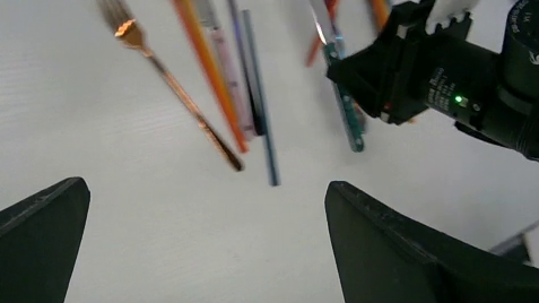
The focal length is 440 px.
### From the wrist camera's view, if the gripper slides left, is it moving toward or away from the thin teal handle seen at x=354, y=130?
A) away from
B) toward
A

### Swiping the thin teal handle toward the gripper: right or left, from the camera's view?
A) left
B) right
A

